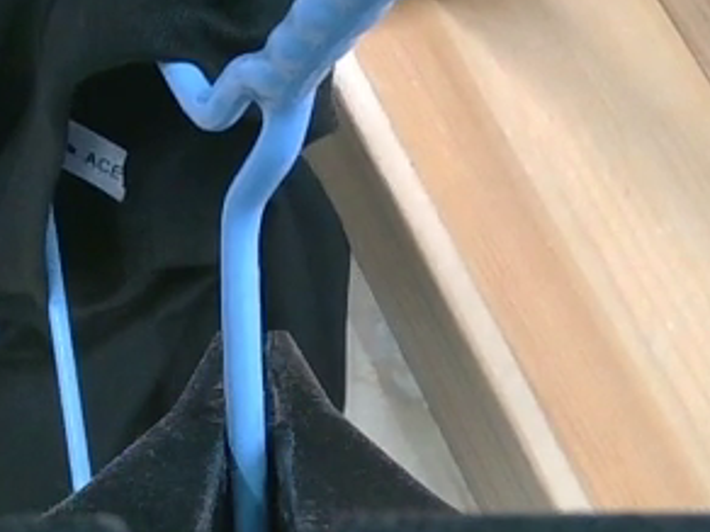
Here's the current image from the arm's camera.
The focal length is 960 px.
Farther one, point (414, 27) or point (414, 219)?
My answer is point (414, 27).

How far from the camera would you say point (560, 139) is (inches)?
Looks like 18.2 in.

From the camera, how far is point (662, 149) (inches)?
Around 18.8 in.

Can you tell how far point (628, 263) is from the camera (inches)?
About 17.7 in from the camera.

